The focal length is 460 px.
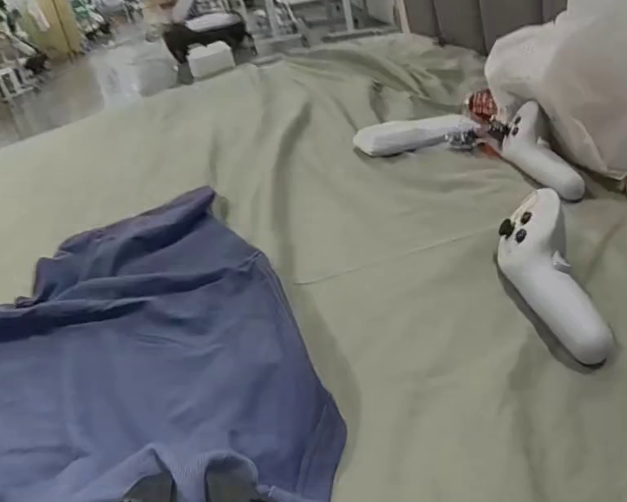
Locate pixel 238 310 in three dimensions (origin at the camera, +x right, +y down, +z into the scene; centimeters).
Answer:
(-5.1, 4.0, 31.1)

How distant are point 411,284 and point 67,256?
11.80 inches

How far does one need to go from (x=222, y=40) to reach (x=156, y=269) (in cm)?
367.0

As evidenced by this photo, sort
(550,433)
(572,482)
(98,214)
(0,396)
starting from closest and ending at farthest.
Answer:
(572,482) → (550,433) → (0,396) → (98,214)

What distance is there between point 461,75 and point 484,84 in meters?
0.052

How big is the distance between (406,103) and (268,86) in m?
0.290

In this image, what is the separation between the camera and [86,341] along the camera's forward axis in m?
0.307

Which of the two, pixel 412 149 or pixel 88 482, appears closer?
pixel 88 482

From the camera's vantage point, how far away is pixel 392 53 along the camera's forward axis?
0.824 metres

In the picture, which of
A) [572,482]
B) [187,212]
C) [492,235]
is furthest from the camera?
[187,212]

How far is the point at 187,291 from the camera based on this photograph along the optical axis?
336 millimetres

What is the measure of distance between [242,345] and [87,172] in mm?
470

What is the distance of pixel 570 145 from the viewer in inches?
15.77

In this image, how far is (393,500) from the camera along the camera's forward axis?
0.201 meters

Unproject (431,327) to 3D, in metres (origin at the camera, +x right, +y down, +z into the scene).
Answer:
(0.076, 0.047, 0.292)

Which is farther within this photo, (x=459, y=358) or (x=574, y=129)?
(x=574, y=129)

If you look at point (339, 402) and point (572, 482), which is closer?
point (572, 482)

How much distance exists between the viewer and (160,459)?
0.214 metres

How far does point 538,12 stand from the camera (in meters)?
0.561

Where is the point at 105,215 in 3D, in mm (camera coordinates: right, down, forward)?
(-233, -43, 485)

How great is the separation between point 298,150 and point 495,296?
1.002 ft

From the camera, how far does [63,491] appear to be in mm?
204

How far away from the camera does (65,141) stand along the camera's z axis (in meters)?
0.781
